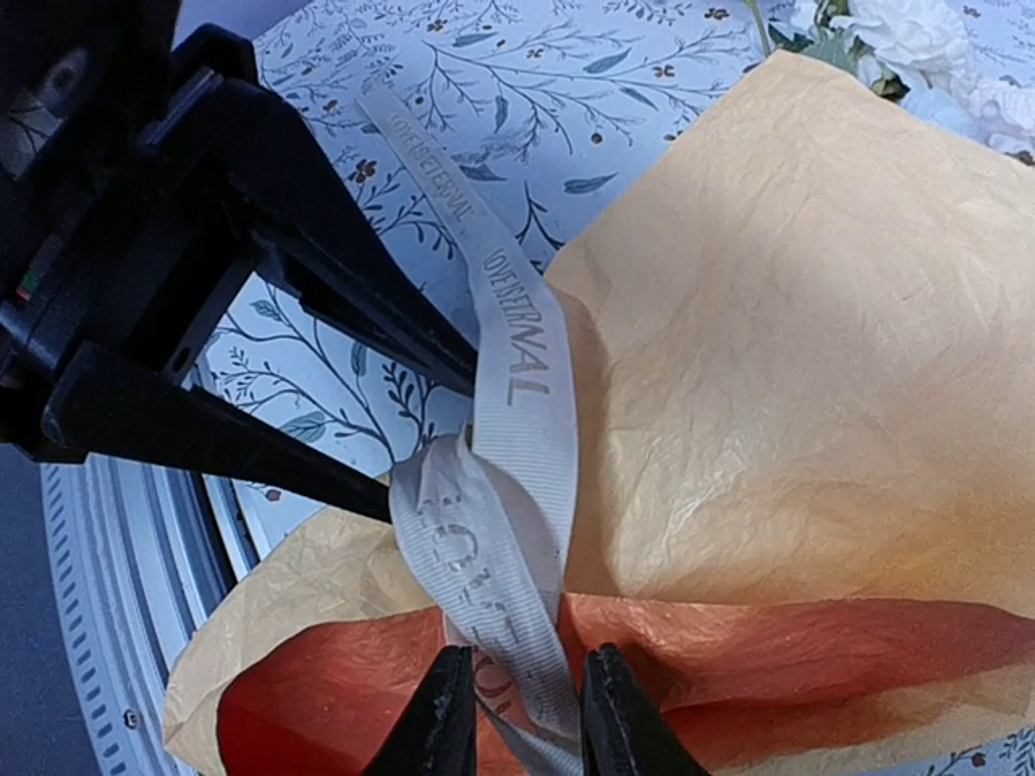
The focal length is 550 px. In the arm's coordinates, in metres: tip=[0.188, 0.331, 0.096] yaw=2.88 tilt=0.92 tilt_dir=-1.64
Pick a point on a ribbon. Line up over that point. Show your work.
Ribbon: pixel (505, 550)
Where the gripper would land: (527, 665)
Error right in the image ≈ -0.002 m
Error up in the image ≈ 0.022 m
Image right, in the arm's axes = (cos(yaw), sin(yaw)) = (cos(2.88), sin(2.88)) = (-0.966, 0.259)
Image up, in the arm's axes = (-sin(yaw), cos(yaw)) = (-0.259, -0.966)
Move = error right · image right + error up · image up = -0.002 · (-0.966, 0.259) + 0.022 · (-0.259, -0.966) = (-0.004, -0.022) m
New position = tip + move = (0.188, 0.331) + (-0.004, -0.022) = (0.184, 0.309) m
Distance to move = √((-0.004)² + (-0.022)²) = 0.022 m
Already lined up (within 0.02 m)? 0.022 ≥ 0.02, so no
